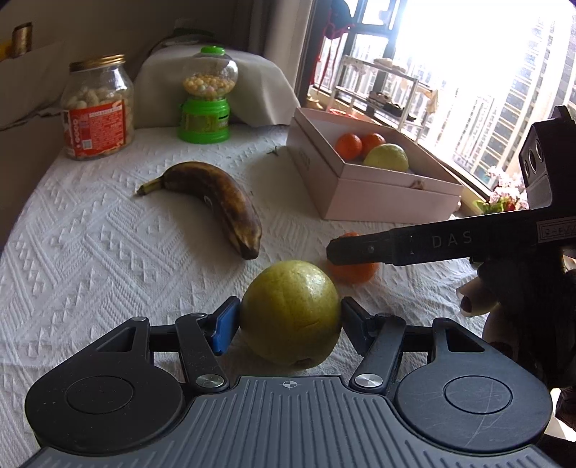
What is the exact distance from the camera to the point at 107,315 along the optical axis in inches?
6.00

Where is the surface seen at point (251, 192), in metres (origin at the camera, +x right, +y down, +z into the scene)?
(-0.041, -0.051, 0.298)

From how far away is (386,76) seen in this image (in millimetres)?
2224

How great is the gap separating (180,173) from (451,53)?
2604 mm

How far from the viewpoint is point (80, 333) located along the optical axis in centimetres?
13.4

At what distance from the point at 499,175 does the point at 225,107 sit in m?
1.685

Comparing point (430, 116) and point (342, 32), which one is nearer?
point (342, 32)

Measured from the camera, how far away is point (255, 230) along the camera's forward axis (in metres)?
0.216

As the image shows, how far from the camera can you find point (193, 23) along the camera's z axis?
2.811 feet

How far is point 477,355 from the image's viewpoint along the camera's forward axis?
0.061 m

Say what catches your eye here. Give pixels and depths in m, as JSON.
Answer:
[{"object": "snack jar", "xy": [97, 112], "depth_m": 0.258}, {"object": "green candy dispenser", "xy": [207, 97], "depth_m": 0.348}, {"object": "yellow-green pear", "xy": [290, 306], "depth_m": 0.116}]

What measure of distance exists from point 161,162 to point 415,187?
318 mm

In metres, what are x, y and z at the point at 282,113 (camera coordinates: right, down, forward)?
(-0.011, -0.221, 0.445)

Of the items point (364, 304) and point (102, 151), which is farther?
point (102, 151)

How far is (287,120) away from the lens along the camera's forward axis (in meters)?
0.460

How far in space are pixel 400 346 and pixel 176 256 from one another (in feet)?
0.605

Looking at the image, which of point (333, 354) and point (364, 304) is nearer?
point (333, 354)

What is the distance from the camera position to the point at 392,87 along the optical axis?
215.2 centimetres
